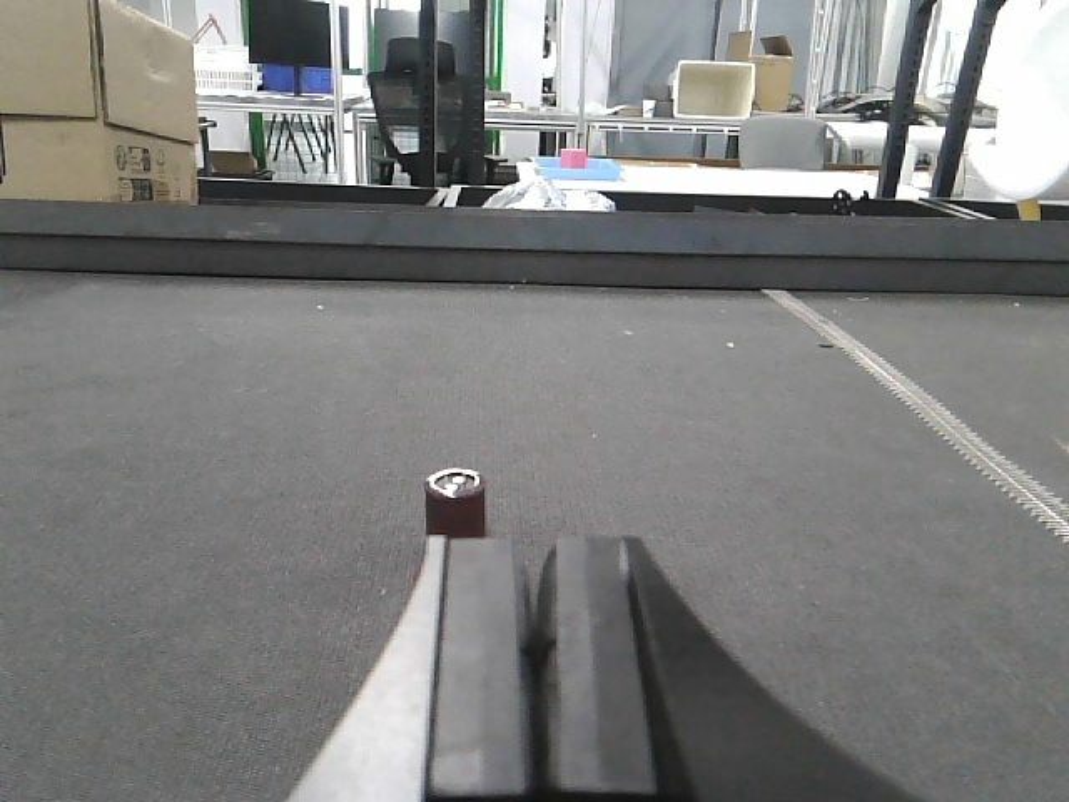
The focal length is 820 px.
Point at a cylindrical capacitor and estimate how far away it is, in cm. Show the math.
Position in the image: (453, 500)
Edges: (425, 502), (485, 502)
Apparent size = 485 - 425 = 60 px
True size ≈ 2.9 cm
Depth = focal length × true size / apparent size = 820 × 2.9 / 60 = 39.6 cm
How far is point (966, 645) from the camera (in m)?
0.36
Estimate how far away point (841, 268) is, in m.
0.91
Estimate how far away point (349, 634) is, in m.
0.34
